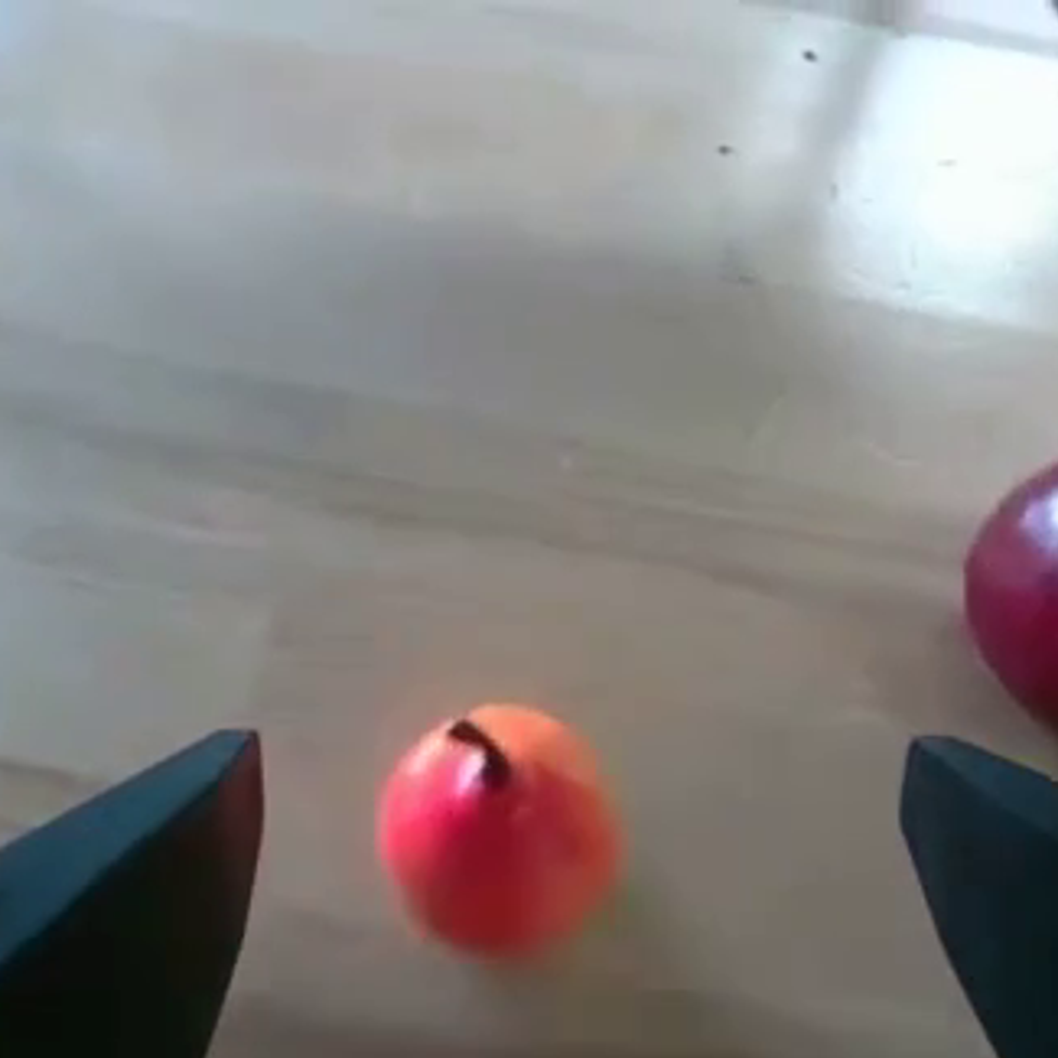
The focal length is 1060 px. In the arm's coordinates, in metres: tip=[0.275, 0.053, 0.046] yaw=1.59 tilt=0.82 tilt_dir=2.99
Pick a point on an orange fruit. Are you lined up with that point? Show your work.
Orange fruit: at (496, 828)
Going straight down, the gripper lands at: (538, 826)
Gap right in the picture ≈ -0.005 m
Gap up in the picture ≈ 0.000 m
Picture right, in the arm's axes = (cos(yaw), sin(yaw)) = (cos(1.59), sin(1.59)) = (-0.019, 1.000)
Picture up, in the arm's axes = (-sin(yaw), cos(yaw)) = (-1.000, -0.019)
Move = gap right × picture right + gap up × picture up = -0.005 × (-0.019, 1.000) + 0.000 × (-1.000, -0.019) = (0.000, -0.005) m
Goal = tip + move = (0.275, 0.053) + (0.000, -0.005) = (0.275, 0.048) m
Distance to move = √(0.000² + (-0.005)²) = 0.005 m
Lined up (within 0.02 m)? 0.005 < 0.02, so yes
